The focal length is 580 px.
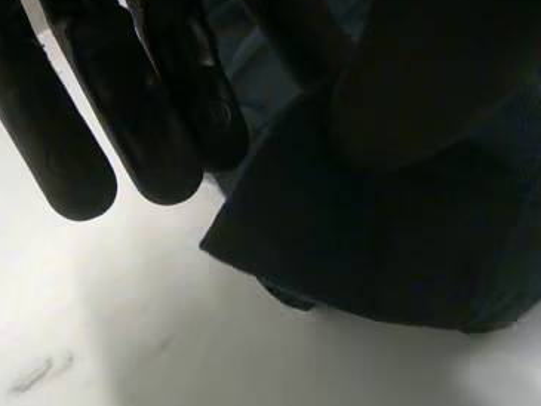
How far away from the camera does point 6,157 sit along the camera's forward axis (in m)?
0.39

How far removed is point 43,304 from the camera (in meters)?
0.24

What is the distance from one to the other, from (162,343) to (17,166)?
23.0 cm

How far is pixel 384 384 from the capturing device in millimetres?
151

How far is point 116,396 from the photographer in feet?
0.60

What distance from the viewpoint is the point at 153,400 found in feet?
0.58

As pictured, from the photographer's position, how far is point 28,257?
0.27 m

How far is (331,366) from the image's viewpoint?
0.16 meters

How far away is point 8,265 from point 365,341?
19.0 cm

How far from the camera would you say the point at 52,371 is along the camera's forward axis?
20.4 centimetres

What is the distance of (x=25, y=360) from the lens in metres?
0.21

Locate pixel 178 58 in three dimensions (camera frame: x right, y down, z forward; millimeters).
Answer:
(-21, -33, 133)

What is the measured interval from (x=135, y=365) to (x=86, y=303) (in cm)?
5.0

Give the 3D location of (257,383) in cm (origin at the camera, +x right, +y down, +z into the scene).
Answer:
(-0.4, 5.2, 16.6)

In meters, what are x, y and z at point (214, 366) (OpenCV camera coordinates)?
(-0.017, 0.050, 0.177)
